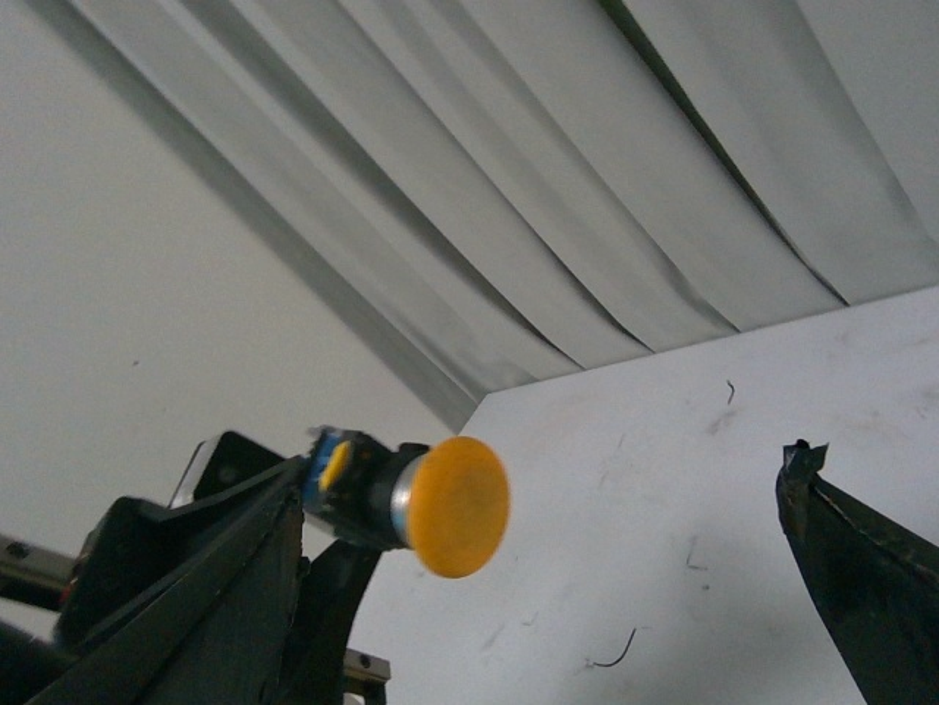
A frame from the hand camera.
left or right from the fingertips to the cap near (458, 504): left
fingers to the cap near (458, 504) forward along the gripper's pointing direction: 5 centimeters
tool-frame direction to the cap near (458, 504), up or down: down
